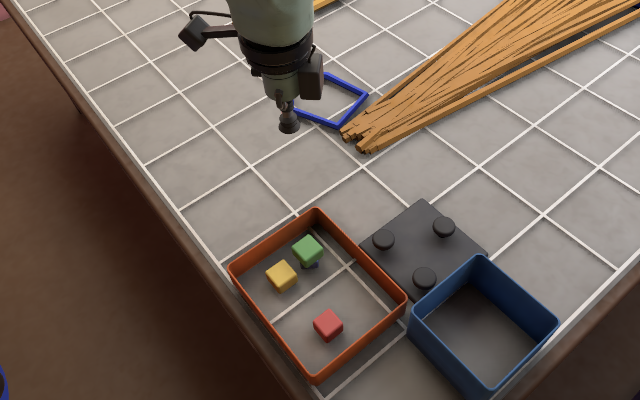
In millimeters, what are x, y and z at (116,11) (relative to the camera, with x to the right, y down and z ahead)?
(-522, -484, 1272)

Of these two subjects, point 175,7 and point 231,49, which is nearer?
point 231,49

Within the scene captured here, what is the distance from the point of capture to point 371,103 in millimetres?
1016

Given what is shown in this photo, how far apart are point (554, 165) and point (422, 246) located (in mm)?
305

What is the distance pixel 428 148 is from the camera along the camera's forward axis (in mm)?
935

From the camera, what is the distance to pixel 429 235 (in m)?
0.813

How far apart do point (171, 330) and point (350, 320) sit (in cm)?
94.9

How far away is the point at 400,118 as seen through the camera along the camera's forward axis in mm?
957

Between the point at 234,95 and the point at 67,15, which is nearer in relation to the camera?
the point at 234,95

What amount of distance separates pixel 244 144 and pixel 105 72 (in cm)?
41.7

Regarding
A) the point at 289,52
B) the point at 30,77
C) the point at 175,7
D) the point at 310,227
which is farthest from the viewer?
the point at 30,77

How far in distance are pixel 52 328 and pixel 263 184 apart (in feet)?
3.482

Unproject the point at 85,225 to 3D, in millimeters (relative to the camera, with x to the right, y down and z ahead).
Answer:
(-839, 91, 1774)

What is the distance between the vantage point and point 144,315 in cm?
155.4

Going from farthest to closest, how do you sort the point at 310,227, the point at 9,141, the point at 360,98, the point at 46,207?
the point at 9,141, the point at 46,207, the point at 360,98, the point at 310,227

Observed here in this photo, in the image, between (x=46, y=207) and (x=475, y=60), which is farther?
(x=46, y=207)

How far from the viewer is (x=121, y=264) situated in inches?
65.70

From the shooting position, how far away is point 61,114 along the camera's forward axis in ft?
6.987

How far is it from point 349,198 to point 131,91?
1.835 feet

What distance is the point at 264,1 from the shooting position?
38.6 centimetres

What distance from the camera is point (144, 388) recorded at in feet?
4.659

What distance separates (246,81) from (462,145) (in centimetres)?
47.9

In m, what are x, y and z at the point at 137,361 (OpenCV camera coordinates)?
(-0.540, 0.478, 1.468)
